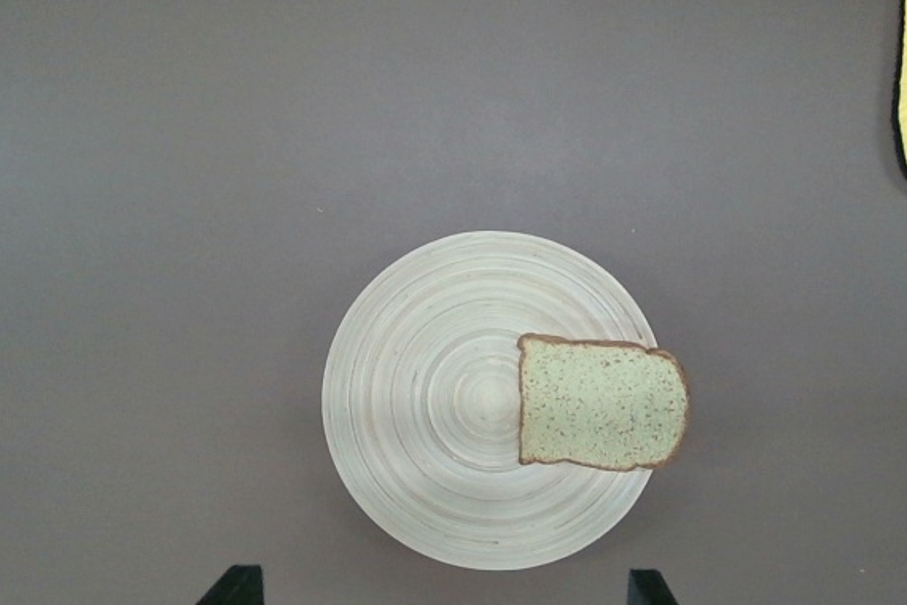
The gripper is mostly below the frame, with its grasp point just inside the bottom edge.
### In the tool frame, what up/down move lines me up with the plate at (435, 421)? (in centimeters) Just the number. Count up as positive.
-4.0

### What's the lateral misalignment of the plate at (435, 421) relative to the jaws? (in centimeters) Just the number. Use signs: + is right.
-3.8

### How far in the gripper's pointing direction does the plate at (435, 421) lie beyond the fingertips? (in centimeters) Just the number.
39.9

